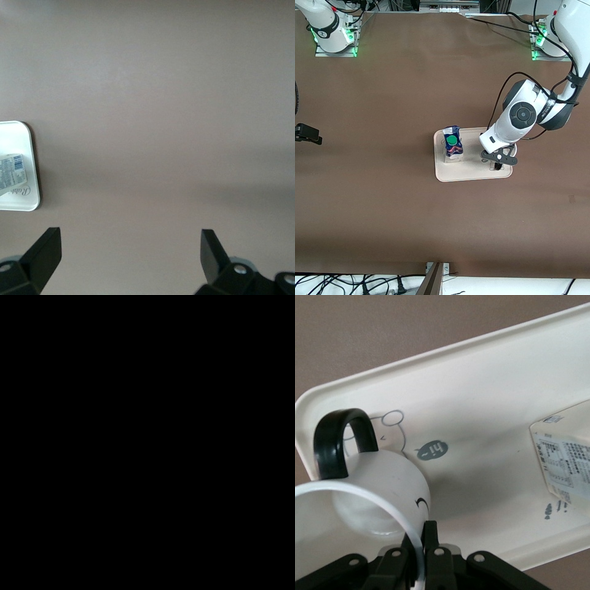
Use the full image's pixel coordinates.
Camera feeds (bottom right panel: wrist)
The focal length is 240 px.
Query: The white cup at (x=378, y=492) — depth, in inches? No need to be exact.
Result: 5 in
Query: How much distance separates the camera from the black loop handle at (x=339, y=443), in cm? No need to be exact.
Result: 12 cm
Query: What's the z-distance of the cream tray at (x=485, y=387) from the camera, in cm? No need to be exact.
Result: 21 cm
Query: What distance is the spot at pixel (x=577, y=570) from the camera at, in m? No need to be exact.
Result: 0.26 m
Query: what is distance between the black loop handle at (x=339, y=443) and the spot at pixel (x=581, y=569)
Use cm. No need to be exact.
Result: 28 cm
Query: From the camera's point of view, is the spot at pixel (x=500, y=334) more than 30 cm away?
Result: No
